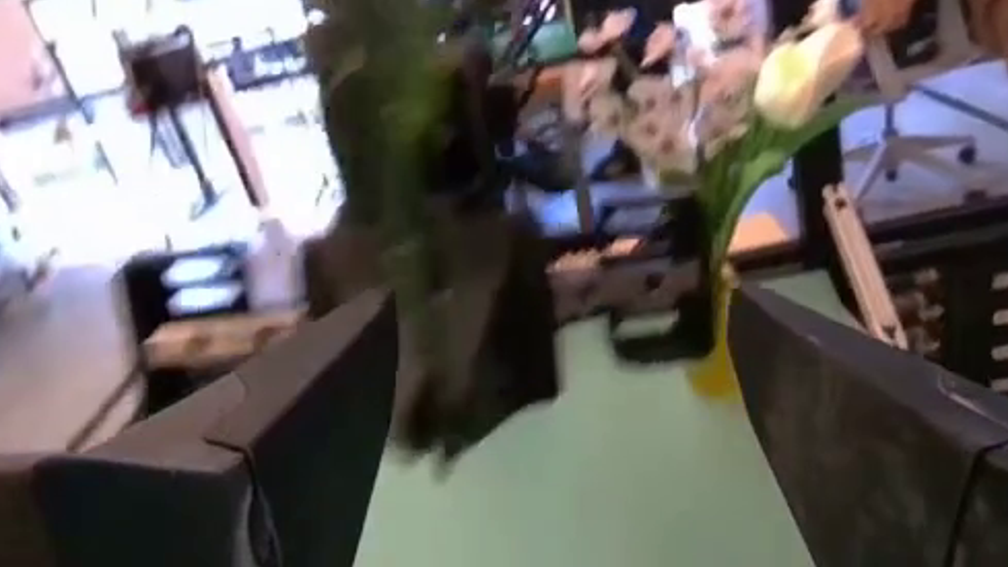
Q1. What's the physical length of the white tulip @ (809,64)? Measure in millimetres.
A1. ~66 mm

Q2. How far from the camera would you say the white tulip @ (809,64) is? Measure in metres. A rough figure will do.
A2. ~0.33 m

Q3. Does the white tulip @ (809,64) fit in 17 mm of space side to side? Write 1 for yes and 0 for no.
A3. 0

